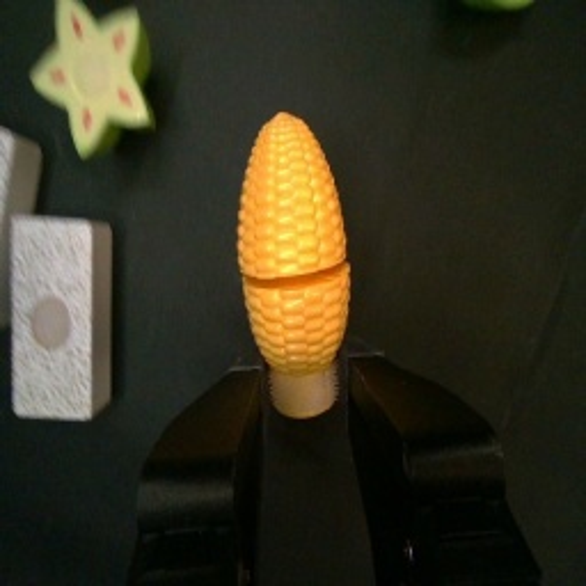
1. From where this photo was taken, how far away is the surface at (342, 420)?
Roughly 18.3 cm.
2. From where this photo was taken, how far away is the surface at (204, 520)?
Roughly 6.9 cm.
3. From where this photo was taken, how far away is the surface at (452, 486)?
Roughly 7.1 cm.
